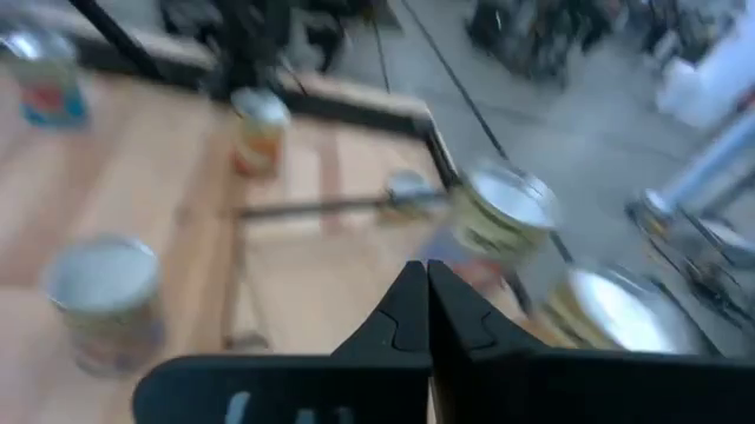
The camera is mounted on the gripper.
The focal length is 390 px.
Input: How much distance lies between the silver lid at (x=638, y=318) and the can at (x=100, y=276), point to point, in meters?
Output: 0.336
